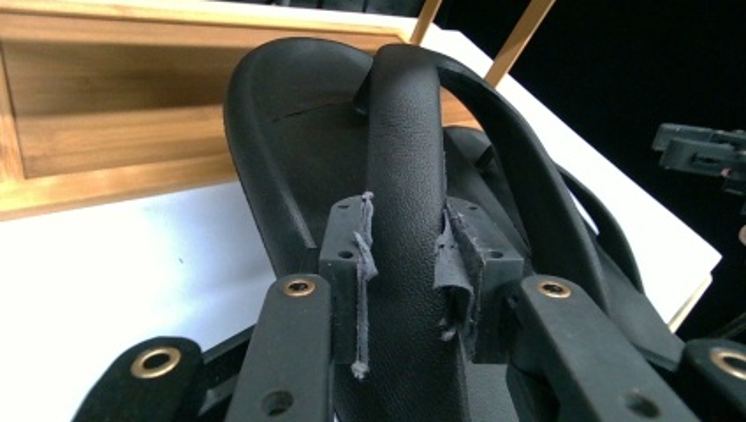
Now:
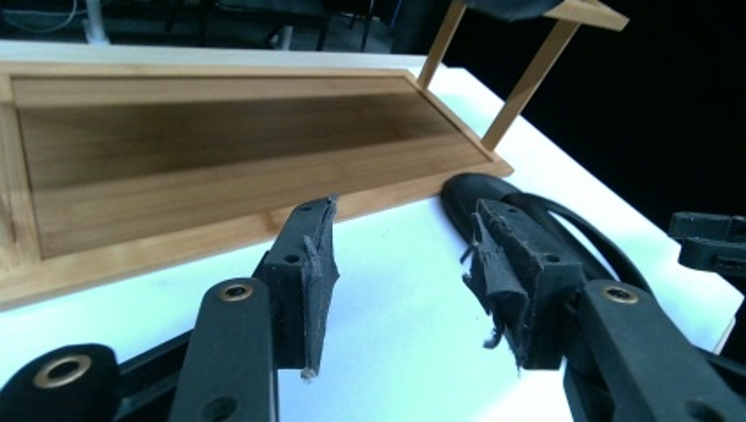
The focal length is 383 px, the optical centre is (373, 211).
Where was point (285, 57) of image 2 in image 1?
[279, 10]
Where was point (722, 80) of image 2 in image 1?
[722, 52]
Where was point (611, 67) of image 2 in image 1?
[612, 39]
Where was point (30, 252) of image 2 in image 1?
[14, 171]
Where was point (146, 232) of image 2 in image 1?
[130, 162]
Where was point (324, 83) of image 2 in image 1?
[314, 36]
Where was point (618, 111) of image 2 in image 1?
[616, 84]
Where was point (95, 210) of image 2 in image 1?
[79, 138]
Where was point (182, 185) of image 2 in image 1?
[166, 121]
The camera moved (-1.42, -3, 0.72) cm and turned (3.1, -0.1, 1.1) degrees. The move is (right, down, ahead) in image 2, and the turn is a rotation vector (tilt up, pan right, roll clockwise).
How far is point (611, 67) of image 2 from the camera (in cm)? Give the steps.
Match in image 1: (612, 39)
Lens distortion: small
With the camera's turn undone = (612, 39) rotated by (-3.1, 0.1, -1.1) degrees = (604, 59)
Shift in y = 59 - 67 = -8 px, too small to triangulate
Depth: about 109.6 cm
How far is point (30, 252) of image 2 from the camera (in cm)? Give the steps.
Match in image 1: (14, 171)
Lens distortion: small
With the camera's turn undone = (14, 171) rotated by (-3.1, 0.1, -1.1) degrees = (16, 199)
Shift in y = 199 - 252 = -53 px
Pixels from centre = 199 - 211 = -12 px
Depth = (focal length * move down - pixels from centre * move ahead) / shift = (383 * (-3) - (-12) * 0.72) / (-53) = (-1149 - (-8.64)) / (-53) = -1140.36 / (-53) = 21.5 cm
